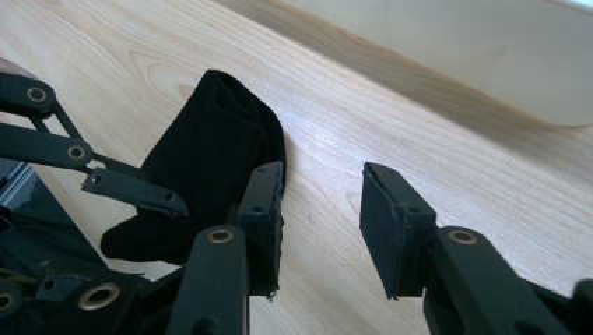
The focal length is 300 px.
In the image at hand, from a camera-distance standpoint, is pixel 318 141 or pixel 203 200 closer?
pixel 203 200

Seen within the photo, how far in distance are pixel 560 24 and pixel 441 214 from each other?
0.305 ft

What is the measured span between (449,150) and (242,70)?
0.15 m

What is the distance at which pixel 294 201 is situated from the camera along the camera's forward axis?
0.18 metres

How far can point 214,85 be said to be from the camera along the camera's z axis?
0.16 meters

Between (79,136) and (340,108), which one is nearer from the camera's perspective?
(79,136)

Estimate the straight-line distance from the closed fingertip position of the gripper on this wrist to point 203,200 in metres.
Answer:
0.06

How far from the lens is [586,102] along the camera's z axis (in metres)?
0.13

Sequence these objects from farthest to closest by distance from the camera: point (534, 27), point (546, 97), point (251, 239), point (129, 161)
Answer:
point (129, 161), point (546, 97), point (534, 27), point (251, 239)

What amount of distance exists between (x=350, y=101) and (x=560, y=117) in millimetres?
106

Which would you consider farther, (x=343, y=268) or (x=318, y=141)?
(x=318, y=141)

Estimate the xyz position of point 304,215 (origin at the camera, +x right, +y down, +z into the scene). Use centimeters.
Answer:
(0.5, 2.8, 17.8)

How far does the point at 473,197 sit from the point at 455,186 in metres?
0.01

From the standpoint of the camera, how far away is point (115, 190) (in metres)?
0.12

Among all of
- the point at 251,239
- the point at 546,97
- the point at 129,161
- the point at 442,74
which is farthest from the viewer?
the point at 129,161

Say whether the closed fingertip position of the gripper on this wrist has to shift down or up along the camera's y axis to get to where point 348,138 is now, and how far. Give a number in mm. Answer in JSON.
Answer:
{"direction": "up", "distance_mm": 26}

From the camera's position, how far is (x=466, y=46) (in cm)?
14.3

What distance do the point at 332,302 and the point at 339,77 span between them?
0.14 meters

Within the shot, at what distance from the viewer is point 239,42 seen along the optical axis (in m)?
0.23

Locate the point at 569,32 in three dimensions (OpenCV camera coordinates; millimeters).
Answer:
(98, -48, 107)

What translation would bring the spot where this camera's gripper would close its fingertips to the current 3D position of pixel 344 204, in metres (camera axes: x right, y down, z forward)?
(0.019, 0.013, 0.062)

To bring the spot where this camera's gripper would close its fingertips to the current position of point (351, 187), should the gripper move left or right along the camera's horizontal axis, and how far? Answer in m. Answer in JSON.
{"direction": "right", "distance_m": 0.024}

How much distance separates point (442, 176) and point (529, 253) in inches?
2.06

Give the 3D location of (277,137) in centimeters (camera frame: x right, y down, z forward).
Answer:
(-1.1, -1.9, 18.7)

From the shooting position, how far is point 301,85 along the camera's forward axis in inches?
8.09

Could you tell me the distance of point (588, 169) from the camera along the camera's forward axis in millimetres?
147

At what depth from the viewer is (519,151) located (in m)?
0.16
